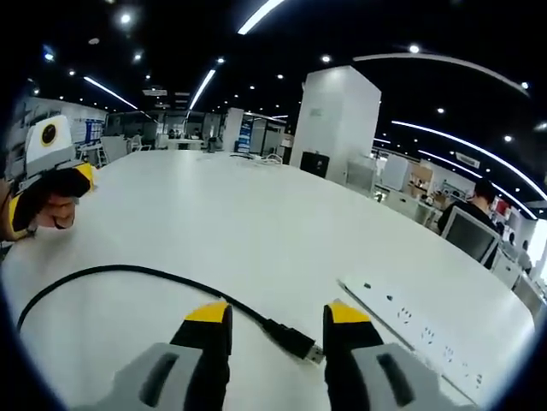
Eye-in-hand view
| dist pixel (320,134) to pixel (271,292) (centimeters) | 281.9 |
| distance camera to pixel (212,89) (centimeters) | 405.0 |
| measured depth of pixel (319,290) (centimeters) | 18.0 |
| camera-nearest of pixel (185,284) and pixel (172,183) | pixel (185,284) |
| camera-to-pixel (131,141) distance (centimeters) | 368.7 |
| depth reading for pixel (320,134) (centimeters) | 252.3 |
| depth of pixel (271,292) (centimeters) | 16.9 |
